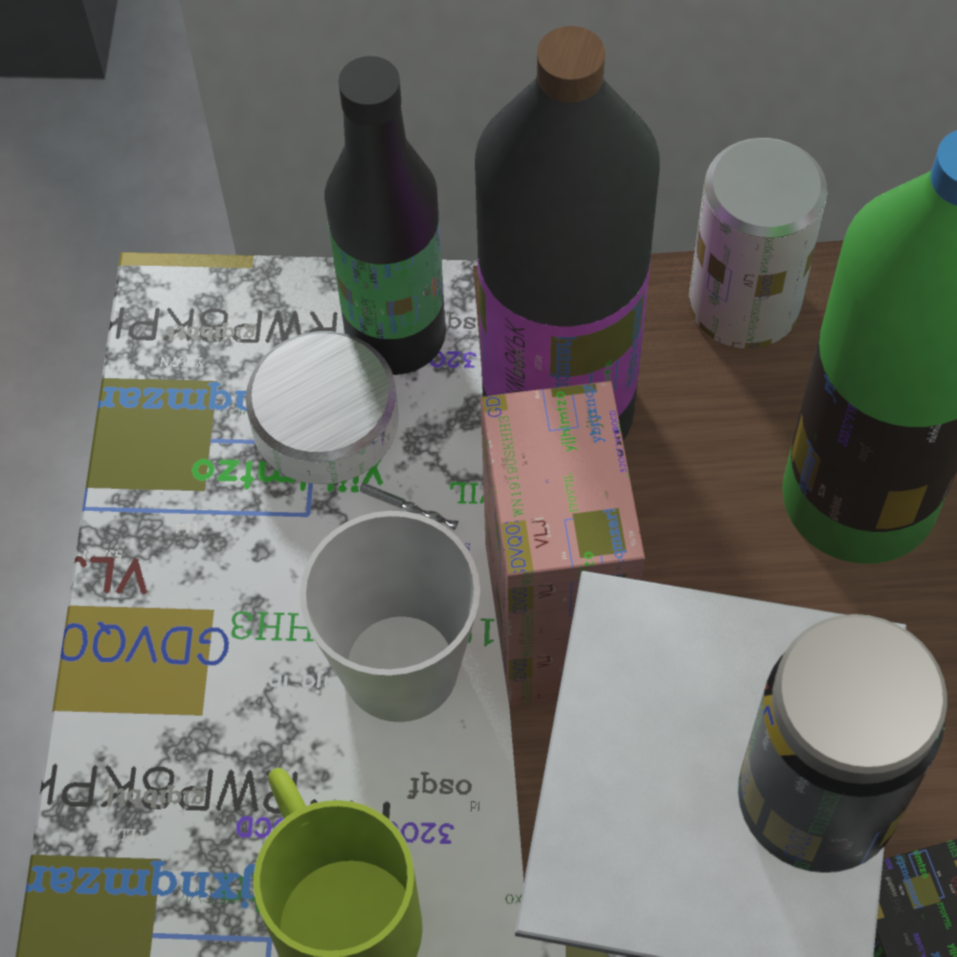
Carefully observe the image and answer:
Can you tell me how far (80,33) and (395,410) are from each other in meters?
1.321

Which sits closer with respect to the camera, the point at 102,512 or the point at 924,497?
the point at 924,497

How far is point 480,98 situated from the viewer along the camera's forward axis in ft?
4.923

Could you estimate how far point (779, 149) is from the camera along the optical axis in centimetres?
107.5

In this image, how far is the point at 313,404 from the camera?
110.6 centimetres

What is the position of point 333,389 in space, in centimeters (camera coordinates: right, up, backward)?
(-8.1, 5.0, -111.1)

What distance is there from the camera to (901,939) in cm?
96.7

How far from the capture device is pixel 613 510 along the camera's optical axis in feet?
3.030

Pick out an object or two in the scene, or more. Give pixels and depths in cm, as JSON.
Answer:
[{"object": "cup", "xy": [392, 611], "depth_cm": 107.3}, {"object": "jar", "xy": [841, 742], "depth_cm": 71.6}]

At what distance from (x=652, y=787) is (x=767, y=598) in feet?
0.883

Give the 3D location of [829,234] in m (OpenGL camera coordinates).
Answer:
(0.291, 0.202, -1.641)

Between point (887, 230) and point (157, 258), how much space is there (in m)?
0.492

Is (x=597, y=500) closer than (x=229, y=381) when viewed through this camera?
Yes

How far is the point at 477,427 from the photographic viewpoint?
3.733 ft

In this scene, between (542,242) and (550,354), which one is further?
(550,354)

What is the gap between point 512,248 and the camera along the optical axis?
94.0 centimetres

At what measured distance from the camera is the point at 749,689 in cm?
85.7

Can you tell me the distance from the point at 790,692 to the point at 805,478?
0.346m
